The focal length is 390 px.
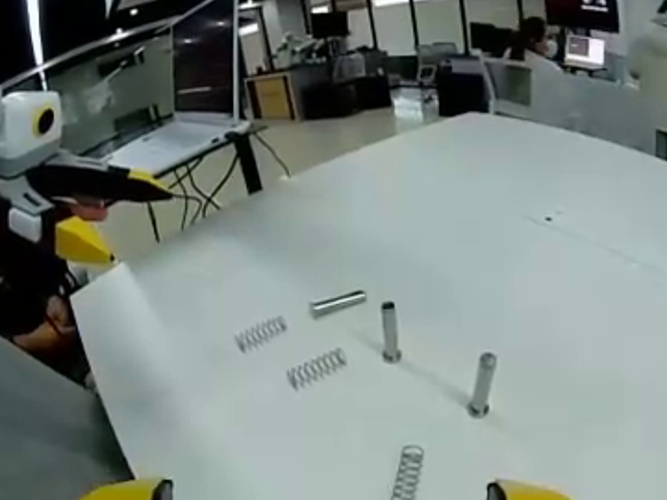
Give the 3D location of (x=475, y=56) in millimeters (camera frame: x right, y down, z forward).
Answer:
(1811, -2578, 4438)

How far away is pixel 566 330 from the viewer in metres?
0.326

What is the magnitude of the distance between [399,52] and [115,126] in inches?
168.75

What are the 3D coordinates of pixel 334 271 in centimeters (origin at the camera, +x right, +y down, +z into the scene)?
(0.1, 2.5, 46.8)

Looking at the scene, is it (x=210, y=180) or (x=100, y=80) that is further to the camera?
(x=100, y=80)

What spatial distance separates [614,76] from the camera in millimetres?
2454

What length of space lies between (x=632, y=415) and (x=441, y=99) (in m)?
4.934

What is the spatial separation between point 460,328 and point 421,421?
112 mm

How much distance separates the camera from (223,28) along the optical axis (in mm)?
559

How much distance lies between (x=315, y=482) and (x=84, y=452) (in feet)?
0.732

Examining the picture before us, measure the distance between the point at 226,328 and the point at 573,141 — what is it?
0.935 m

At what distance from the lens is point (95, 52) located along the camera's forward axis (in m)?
4.603

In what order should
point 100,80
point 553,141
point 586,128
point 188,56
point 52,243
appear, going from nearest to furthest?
point 52,243 < point 188,56 < point 553,141 < point 586,128 < point 100,80

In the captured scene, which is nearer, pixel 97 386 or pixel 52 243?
pixel 52 243

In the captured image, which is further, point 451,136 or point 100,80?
point 100,80

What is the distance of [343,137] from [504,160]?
11.035 feet

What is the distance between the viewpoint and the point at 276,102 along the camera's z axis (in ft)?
16.390

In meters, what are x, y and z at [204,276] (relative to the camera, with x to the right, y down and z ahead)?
(-0.174, 0.033, 0.511)

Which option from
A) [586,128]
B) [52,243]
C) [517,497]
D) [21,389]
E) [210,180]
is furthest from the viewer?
[210,180]

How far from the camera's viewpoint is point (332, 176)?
0.766 metres

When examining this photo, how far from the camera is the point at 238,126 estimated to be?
60.3 cm

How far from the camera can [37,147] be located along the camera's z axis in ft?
0.828

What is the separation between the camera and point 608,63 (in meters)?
2.380
